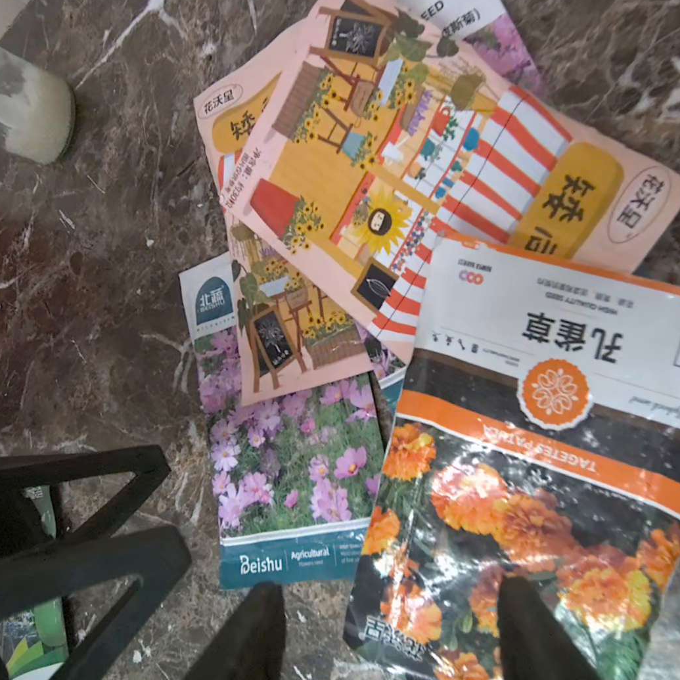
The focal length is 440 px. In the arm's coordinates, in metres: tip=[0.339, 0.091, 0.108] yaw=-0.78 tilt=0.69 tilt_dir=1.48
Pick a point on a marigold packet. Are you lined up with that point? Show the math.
Marigold packet: at (547, 505)
Going straight down, the gripper lands at: (497, 502)
Gap right in the picture: about 0.018 m
Gap up in the picture: about 0.001 m
Picture right, in the arm's axes = (cos(yaw), sin(yaw)) = (cos(-0.78), sin(-0.78)) = (0.711, -0.703)
Picture up, in the arm's axes = (-sin(yaw), cos(yaw)) = (0.703, 0.711)
Move = gap right * picture right + gap up * picture up = 0.018 * (0.711, -0.703) + 0.001 * (0.703, 0.711) = (0.014, -0.012) m
Goal = tip + move = (0.339, 0.091) + (0.014, -0.012) = (0.353, 0.079) m
Distance to move = sqrt(0.014^2 + (-0.012)^2) = 0.018 m
Lined up (within 0.02 m)? 0.018 < 0.02, so yes
